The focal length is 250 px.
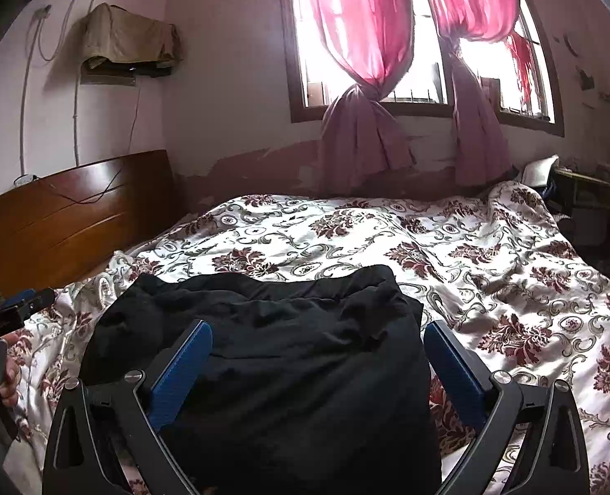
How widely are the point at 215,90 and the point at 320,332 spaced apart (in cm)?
173.8

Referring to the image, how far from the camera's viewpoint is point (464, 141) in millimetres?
1143

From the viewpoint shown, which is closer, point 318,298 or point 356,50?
point 318,298

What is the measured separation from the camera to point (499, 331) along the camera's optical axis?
417 millimetres

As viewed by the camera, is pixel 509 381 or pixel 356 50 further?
pixel 356 50

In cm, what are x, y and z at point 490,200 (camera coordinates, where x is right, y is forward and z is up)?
(92.0, 101.0, 23.9)

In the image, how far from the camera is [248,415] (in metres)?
0.210

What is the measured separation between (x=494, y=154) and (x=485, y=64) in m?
0.683

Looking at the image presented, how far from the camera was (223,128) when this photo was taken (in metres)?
1.516

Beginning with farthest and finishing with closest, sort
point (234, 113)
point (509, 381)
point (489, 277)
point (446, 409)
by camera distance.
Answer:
point (234, 113) → point (489, 277) → point (446, 409) → point (509, 381)

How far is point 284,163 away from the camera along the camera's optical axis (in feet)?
4.937

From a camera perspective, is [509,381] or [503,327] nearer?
[509,381]

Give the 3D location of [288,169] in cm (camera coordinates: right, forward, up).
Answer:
(-10.3, 150.9, 47.8)

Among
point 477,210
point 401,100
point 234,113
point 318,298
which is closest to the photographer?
point 318,298

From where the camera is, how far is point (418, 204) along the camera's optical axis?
45.66 inches

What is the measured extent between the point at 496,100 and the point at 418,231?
117.8 cm

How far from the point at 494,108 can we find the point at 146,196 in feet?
7.565

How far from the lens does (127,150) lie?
50.63 inches

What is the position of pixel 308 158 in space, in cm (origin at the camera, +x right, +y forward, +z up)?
(1.7, 145.0, 53.0)

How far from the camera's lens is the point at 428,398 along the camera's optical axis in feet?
0.644

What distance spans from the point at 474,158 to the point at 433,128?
0.970ft

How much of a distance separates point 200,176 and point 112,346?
1598mm

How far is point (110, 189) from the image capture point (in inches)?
43.27
